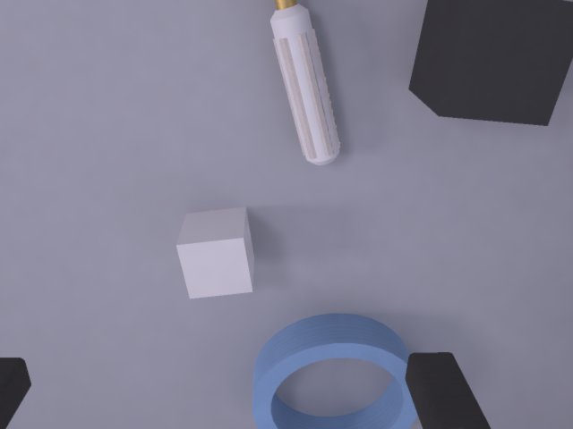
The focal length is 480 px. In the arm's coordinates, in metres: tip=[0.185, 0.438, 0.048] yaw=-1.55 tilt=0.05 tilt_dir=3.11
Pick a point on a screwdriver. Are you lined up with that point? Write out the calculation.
Screwdriver: pixel (304, 81)
Going straight down, the gripper lands at: (244, 160)
Error right in the image ≈ 0.026 m
Error up in the image ≈ 0.039 m
Image right, in the arm's axes = (cos(yaw), sin(yaw)) = (cos(-1.55), sin(-1.55)) = (0.021, -1.000)
Image up, in the arm's axes = (-sin(yaw), cos(yaw)) = (1.000, 0.021)
Move = error right × image right + error up × image up = 0.026 × (0.021, -1.000) + 0.039 × (1.000, 0.021) = (0.040, -0.025) m
Goal = tip + move = (0.185, 0.438) + (0.040, -0.025) = (0.225, 0.413) m
Distance to move = √(0.040² + (-0.025)²) = 0.047 m
Lined up (within 0.02 m)? 0.047 ≥ 0.02, so no
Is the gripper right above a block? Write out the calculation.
Block: pixel (217, 253)
Going straight down, the gripper lands at: (244, 160)
Error right in the image ≈ -0.012 m
Error up in the image ≈ -0.034 m
Image right, in the arm's axes = (cos(yaw), sin(yaw)) = (cos(-1.55), sin(-1.55)) = (0.021, -1.000)
Image up, in the arm's axes = (-sin(yaw), cos(yaw)) = (1.000, 0.021)
Move = error right × image right + error up × image up = -0.012 × (0.021, -1.000) + (-0.034) × (1.000, 0.021) = (-0.034, 0.011) m
Goal = tip + move = (0.185, 0.438) + (-0.034, 0.011) = (0.151, 0.449) m
Distance to move = √((-0.034)² + 0.011²) = 0.036 m
Lined up (within 0.02 m)? 0.036 ≥ 0.02, so no
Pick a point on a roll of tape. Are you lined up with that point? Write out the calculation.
Roll of tape: pixel (327, 344)
Going straight down, the gripper lands at: (244, 160)
Error right in the image ≈ 0.041 m
Error up in the image ≈ -0.094 m
Image right, in the arm's axes = (cos(yaw), sin(yaw)) = (cos(-1.55), sin(-1.55)) = (0.021, -1.000)
Image up, in the arm's axes = (-sin(yaw), cos(yaw)) = (1.000, 0.021)
Move = error right × image right + error up × image up = 0.041 × (0.021, -1.000) + (-0.094) × (1.000, 0.021) = (-0.093, -0.043) m
Goal = tip + move = (0.185, 0.438) + (-0.093, -0.043) = (0.092, 0.395) m
Distance to move = √((-0.093)² + (-0.043)²) = 0.102 m
Lined up (within 0.02 m)? 0.102 ≥ 0.02, so no
